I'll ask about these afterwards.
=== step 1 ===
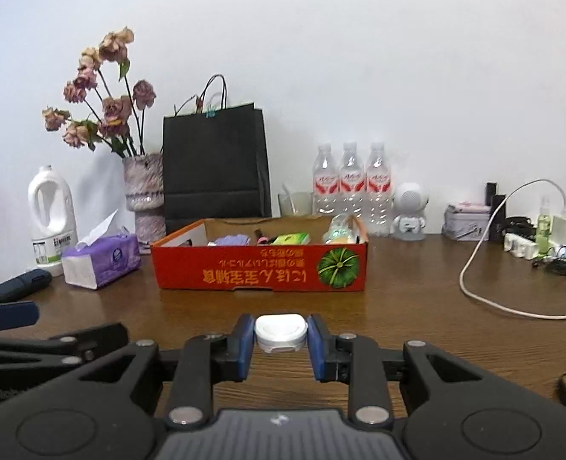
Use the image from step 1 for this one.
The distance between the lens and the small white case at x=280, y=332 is 13 cm.
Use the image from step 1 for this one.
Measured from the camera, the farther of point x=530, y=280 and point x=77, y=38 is point x=77, y=38.
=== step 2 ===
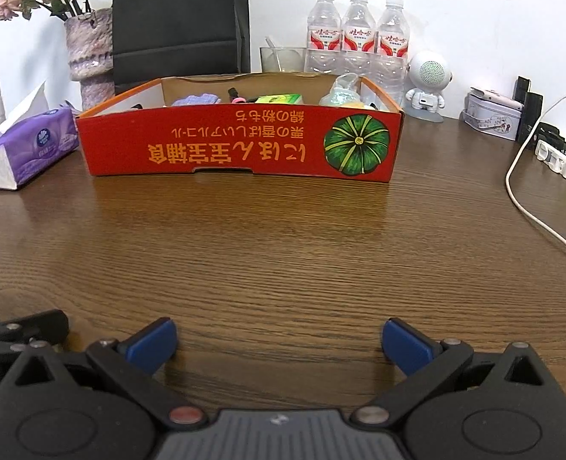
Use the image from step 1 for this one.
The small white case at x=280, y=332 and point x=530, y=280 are 49 cm apart.
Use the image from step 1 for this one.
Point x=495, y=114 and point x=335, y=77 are 42 cm apart.
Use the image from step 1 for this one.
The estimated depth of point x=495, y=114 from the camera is 64 cm.
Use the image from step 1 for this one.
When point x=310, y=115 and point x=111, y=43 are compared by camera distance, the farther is point x=310, y=115.
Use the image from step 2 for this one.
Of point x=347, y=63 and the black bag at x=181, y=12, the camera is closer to the black bag at x=181, y=12.
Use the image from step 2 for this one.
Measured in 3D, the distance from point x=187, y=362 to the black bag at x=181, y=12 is 55 cm.
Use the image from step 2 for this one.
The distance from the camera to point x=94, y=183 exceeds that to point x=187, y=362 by 16 cm.
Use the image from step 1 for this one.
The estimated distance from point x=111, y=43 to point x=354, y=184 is 63 cm.
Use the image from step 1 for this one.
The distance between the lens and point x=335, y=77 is 72 cm.
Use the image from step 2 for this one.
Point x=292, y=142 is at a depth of 27 cm.
